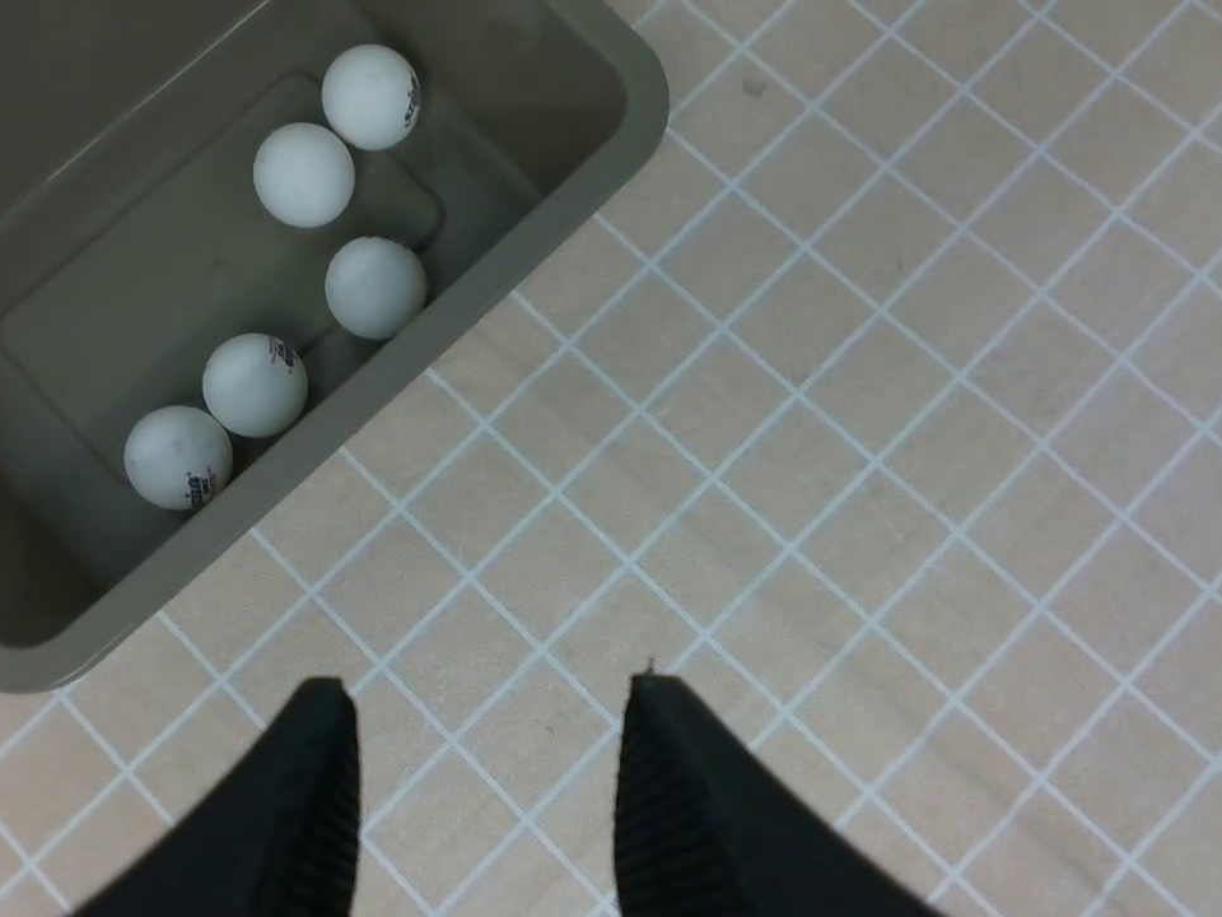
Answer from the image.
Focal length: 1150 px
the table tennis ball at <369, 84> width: 4.0 cm
